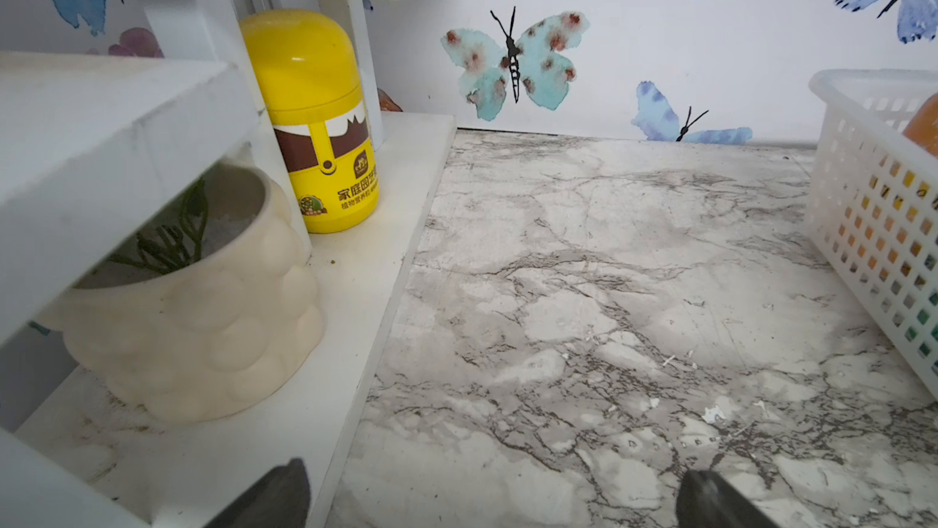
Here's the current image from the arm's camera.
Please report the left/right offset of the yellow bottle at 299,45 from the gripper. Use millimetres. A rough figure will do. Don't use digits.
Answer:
one hundred six millimetres left
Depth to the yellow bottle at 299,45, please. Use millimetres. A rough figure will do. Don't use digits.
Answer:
two hundred twenty-four millimetres
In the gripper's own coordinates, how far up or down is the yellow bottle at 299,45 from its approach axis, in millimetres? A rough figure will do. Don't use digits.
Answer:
eighty-six millimetres up
